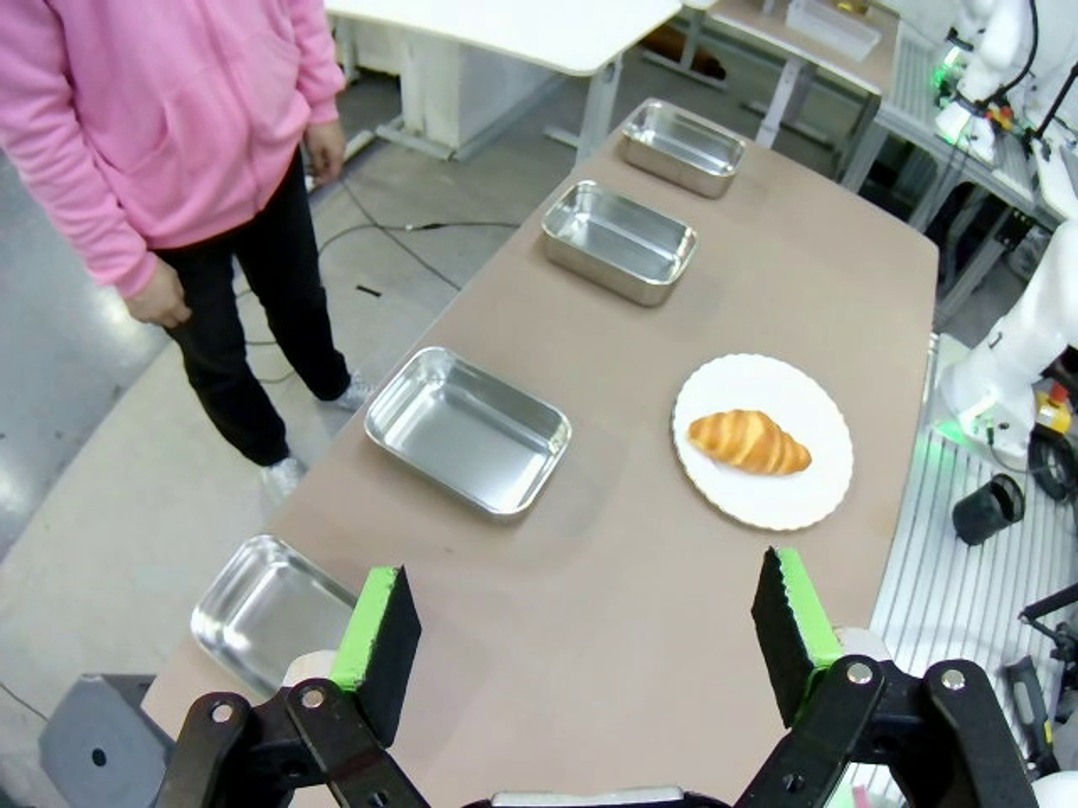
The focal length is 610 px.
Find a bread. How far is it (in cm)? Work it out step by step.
Position in the image: (743, 438)
Edges: (750, 411), (750, 472)
Apparent size = 472 - 411 = 61 px
Physical size ≈ 6.6 cm
Distance = focal length × physical size / apparent size = 610 × 6.6 / 61 = 66.0 cm
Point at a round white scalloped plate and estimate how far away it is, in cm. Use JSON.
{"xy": [768, 386], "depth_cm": 69.9}
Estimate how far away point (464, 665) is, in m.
0.52
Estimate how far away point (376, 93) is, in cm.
237.7
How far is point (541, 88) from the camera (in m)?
2.35
